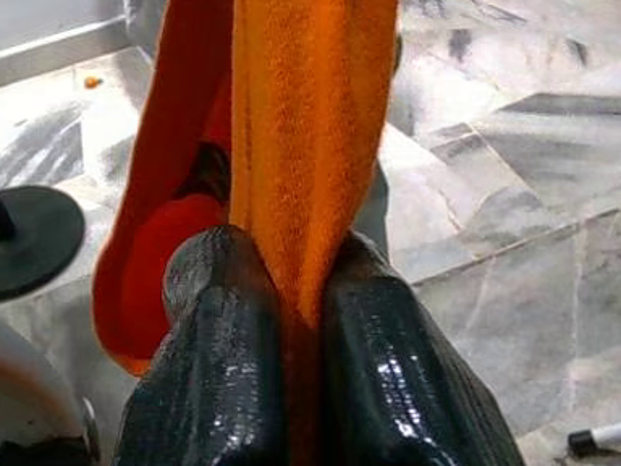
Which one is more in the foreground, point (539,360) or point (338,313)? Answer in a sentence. From the camera's viewpoint, the closer of point (539,360) and point (338,313) is point (338,313).
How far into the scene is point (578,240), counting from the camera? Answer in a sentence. Point (578,240) lies at roughly 45.7 inches from the camera.
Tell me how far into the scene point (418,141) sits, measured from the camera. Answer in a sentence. The range from the camera to point (418,141) is 53.4 inches.
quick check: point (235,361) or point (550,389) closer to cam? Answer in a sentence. In this photo, of point (235,361) and point (550,389), the one closer to the camera is point (235,361).
